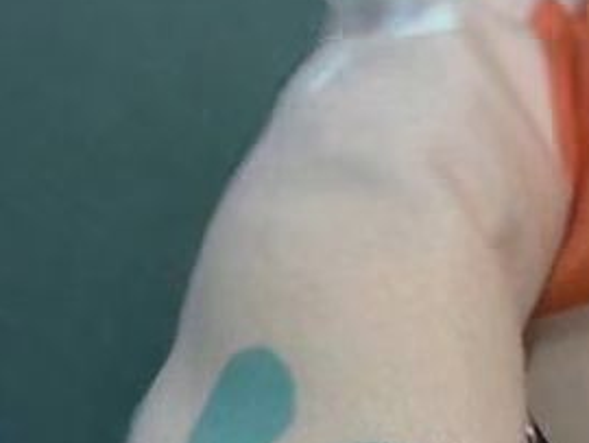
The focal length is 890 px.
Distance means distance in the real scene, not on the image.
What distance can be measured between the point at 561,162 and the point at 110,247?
0.767 feet

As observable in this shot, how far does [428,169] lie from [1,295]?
20.0 centimetres

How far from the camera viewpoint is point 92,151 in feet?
1.117

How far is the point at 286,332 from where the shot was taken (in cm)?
7.7

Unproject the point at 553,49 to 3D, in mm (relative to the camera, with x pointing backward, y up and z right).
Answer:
(-115, 22, 34)

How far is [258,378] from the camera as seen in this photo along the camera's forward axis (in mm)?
75

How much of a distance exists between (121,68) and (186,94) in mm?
45

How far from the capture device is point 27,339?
0.865 feet

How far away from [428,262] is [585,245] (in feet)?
0.116

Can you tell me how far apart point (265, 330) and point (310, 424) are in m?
0.011

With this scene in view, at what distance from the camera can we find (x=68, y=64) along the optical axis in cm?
35.9

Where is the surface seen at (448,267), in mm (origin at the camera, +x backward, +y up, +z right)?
(-81, -4, 14)

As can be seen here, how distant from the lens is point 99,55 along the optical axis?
1.253 feet

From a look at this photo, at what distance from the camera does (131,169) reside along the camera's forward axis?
35.7 centimetres

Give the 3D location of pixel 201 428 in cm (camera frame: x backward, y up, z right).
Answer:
(-7.5, -1.7, -0.8)

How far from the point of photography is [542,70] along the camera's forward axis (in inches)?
4.41

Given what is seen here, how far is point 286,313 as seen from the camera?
0.257 ft
